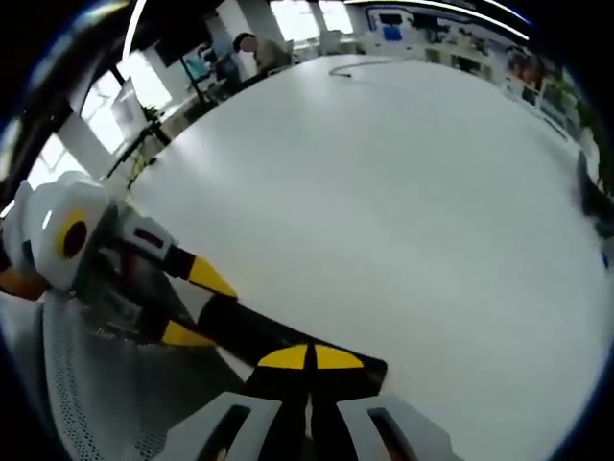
The distance of the remote at <254, 331> from the surface at <260, 149> is about 11 in.
The vector from the surface at <360, 79> to the surface at <399, 392> has a length of 25 in.
The surface at <202, 174> has a depth from the camera of 12 in.
As far as I can tell, the remote at <254, 331> is 5 in from the camera.
The range from the camera to the surface at <440, 115> is 9 in.
The estimated depth of the surface at <182, 197> from the camera is 11 in.
The surface at <360, 79> has a depth from the camera of 15 in.
The actual distance between the surface at <440, 115> and the surface at <355, 254> is close to 12 in.
